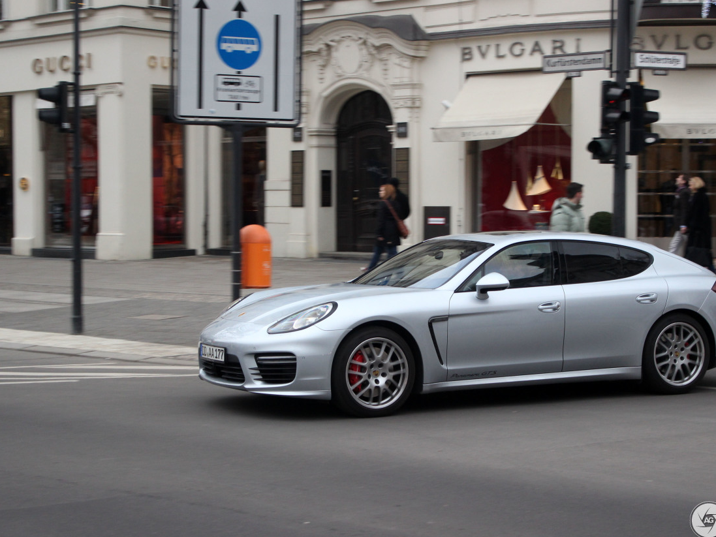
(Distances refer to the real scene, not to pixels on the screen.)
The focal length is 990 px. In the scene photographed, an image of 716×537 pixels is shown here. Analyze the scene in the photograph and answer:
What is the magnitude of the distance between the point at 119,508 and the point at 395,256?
13.9 feet

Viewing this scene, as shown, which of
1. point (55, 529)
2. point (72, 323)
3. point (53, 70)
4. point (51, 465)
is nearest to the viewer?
point (55, 529)

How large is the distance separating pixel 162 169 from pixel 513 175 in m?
8.77

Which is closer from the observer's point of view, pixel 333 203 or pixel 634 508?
pixel 634 508

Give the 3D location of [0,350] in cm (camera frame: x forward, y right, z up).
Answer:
(1131, -406, -93)

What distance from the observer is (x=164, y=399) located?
8.06 m

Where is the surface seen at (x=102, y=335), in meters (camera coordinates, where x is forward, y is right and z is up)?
(12.19, -3.14, -0.83)

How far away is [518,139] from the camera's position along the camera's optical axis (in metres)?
20.4

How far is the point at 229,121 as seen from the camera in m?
12.4

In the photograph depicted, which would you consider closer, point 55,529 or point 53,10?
point 55,529

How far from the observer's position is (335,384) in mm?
6985

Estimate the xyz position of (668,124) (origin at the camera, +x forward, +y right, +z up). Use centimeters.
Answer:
(1848, 582, 270)

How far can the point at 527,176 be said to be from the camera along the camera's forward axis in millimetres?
20380

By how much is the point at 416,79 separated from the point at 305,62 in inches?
118

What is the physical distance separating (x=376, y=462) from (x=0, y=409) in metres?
3.33

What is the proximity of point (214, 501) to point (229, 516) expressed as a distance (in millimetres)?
274

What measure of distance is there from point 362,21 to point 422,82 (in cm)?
189

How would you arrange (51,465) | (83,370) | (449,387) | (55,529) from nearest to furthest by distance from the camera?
(55,529) → (51,465) → (449,387) → (83,370)

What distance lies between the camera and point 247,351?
23.1 ft

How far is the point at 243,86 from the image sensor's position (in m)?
12.5

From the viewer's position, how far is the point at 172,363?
10282mm

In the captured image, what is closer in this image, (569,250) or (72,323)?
(569,250)

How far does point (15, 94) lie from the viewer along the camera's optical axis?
25084 millimetres
